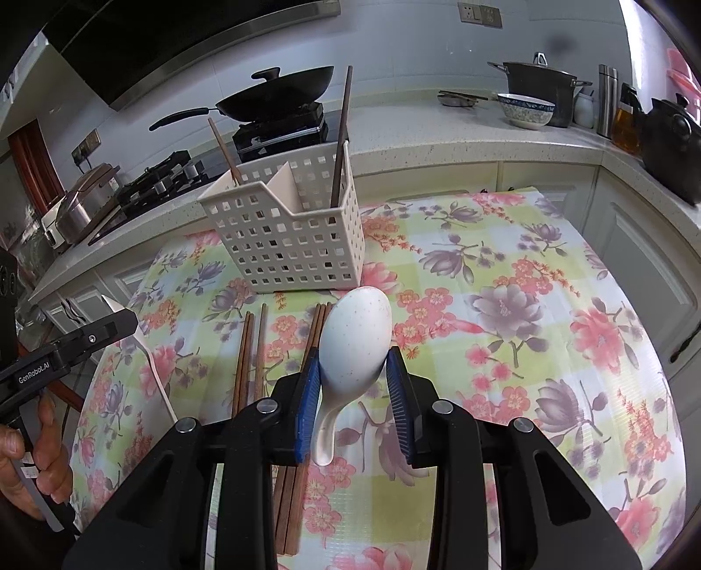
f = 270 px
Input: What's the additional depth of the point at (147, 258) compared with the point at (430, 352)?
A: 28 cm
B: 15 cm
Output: A: 28 cm
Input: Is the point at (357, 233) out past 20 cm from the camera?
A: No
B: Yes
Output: B: Yes
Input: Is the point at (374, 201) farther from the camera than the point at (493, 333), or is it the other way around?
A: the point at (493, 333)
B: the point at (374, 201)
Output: B: the point at (374, 201)
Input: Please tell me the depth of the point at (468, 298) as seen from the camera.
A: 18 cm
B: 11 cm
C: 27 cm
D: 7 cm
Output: C: 27 cm
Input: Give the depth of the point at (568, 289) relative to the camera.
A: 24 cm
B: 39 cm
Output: A: 24 cm
